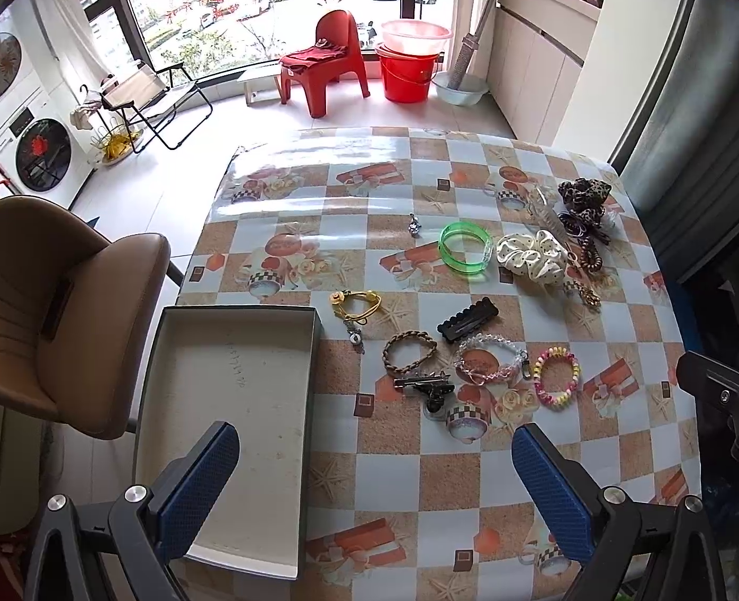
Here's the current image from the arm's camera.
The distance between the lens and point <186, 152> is 1.549 metres.
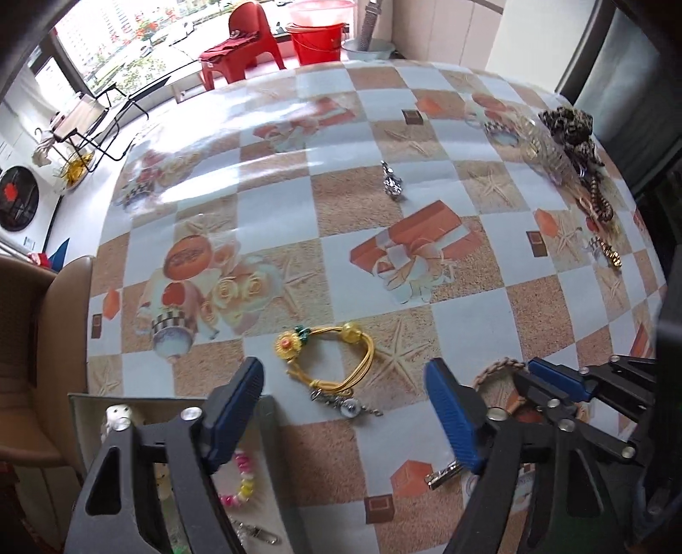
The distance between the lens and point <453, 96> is 0.244 metres.
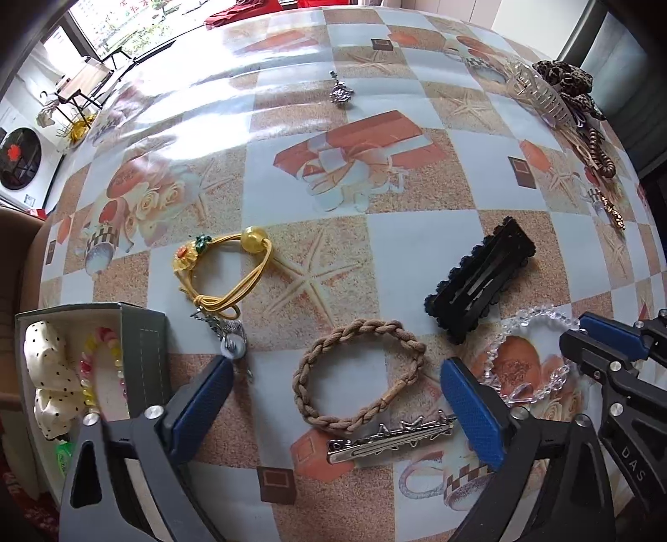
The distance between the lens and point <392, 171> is 0.136 metres.
